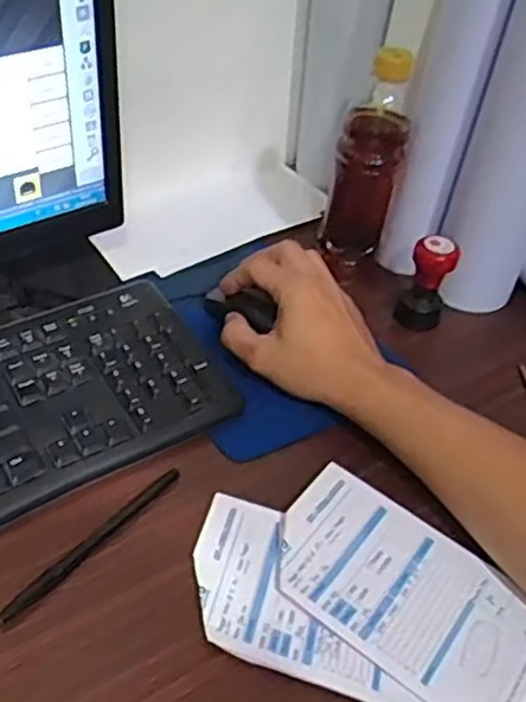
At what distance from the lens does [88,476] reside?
483 mm

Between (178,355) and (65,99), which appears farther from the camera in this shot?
(178,355)

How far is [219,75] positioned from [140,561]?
1.658 feet

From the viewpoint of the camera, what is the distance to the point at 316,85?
742 mm

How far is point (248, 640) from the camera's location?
42.2 centimetres

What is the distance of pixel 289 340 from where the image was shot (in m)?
0.55

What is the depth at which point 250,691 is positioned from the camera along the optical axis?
400mm

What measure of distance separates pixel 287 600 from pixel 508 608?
132mm

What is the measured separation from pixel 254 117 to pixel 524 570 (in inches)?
20.07

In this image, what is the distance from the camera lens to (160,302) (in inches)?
23.31

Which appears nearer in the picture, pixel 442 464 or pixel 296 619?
pixel 296 619

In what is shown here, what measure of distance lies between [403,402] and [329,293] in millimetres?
102

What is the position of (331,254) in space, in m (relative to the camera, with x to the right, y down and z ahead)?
(0.059, -0.087, 0.698)

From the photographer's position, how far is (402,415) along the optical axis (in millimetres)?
509

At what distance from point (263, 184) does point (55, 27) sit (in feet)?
1.18

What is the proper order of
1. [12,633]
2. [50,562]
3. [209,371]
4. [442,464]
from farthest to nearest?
1. [209,371]
2. [442,464]
3. [50,562]
4. [12,633]

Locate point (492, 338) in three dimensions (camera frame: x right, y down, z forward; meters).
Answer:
(0.191, -0.010, 0.672)

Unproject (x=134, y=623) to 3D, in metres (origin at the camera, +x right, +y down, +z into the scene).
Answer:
(-0.072, 0.152, 0.415)

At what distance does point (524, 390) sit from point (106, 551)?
1.127ft

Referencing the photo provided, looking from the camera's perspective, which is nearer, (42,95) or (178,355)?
(42,95)

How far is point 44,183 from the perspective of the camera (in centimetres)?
52.4

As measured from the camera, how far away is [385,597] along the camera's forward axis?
1.505 feet

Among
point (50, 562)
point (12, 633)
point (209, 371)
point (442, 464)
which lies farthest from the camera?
point (209, 371)
